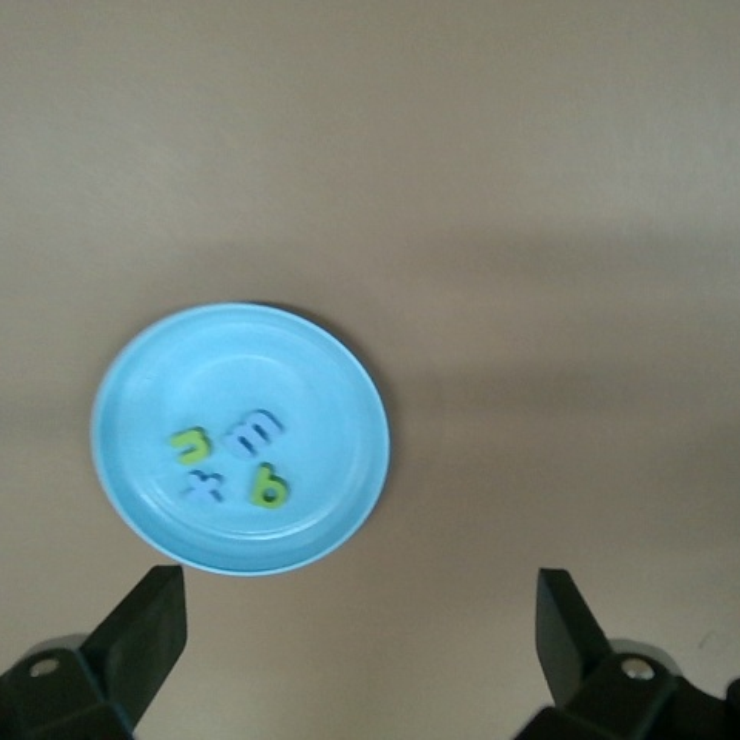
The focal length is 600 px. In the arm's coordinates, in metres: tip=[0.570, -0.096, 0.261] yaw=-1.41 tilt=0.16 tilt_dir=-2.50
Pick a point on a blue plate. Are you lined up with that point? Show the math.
Blue plate: pixel (241, 432)
Spot straight below the gripper: (354, 382)
Error right in the picture ≈ -0.082 m
Error up in the picture ≈ -0.035 m
Picture right, in the arm's axes = (cos(yaw), sin(yaw)) = (cos(-1.41), sin(-1.41)) = (0.160, -0.987)
Picture up, in the arm's axes = (-sin(yaw), cos(yaw)) = (0.987, 0.160)
Move = error right × picture right + error up × picture up = -0.082 × (0.160, -0.987) + (-0.035) × (0.987, 0.160) = (-0.048, 0.075) m
New position = tip + move = (0.570, -0.096) + (-0.048, 0.075) = (0.522, -0.021) m
Length of the move = √((-0.048)² + 0.075²) = 0.089 m
Lined up (within 0.02 m)? 0.089 ≥ 0.02, so no
